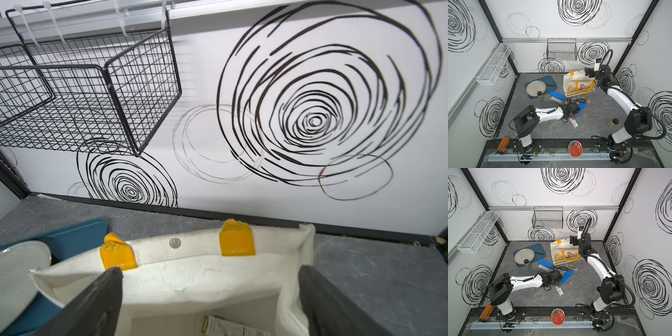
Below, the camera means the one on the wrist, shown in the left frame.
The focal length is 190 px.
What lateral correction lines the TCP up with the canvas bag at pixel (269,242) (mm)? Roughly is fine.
right: 63 mm
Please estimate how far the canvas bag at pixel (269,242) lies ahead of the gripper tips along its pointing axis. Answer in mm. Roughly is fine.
91 mm
